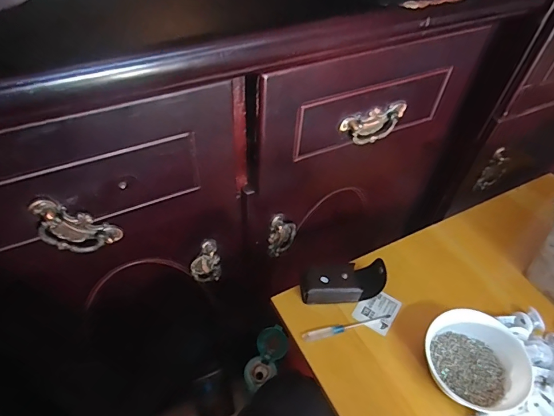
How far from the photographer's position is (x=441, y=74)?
46.0 centimetres

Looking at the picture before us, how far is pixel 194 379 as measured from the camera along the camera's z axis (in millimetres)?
774

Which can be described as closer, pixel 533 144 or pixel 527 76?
pixel 527 76

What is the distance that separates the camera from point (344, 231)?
0.673 meters

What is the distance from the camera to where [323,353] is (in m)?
0.491

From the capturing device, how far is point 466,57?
1.509ft

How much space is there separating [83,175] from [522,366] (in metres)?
0.502

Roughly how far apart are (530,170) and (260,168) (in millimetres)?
527

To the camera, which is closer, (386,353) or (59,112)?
(59,112)

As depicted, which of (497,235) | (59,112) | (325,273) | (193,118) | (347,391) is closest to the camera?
(59,112)

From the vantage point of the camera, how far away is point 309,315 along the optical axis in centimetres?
52.6

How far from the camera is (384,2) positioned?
344 millimetres

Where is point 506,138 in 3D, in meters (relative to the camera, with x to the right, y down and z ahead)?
(0.338, -0.102, 0.587)

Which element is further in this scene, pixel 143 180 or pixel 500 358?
pixel 500 358

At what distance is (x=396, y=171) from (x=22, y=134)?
0.474 m

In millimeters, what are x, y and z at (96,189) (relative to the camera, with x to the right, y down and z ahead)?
(-161, -17, 357)

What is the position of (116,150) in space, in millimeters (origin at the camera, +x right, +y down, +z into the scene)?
(-136, -48, 339)

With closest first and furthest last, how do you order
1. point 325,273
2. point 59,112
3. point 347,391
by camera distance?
1. point 59,112
2. point 347,391
3. point 325,273

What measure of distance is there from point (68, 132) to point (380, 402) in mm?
425

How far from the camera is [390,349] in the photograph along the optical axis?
0.497 m

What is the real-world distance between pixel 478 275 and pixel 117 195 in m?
0.528

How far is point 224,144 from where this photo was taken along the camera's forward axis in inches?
15.54

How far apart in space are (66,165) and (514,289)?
0.616 meters
